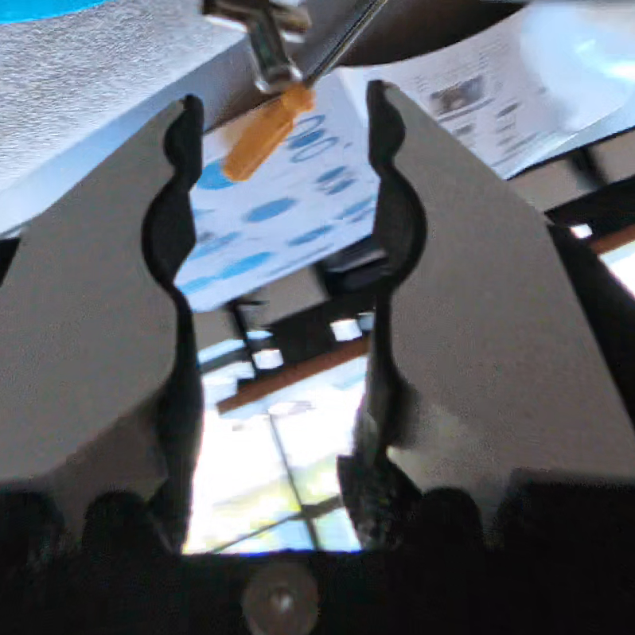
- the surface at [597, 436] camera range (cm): 7.3
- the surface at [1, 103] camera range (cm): 21.6
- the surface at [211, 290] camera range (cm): 56.0
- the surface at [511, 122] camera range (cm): 42.2
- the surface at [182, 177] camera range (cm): 10.5
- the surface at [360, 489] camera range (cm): 48.9
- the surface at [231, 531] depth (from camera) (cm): 350.3
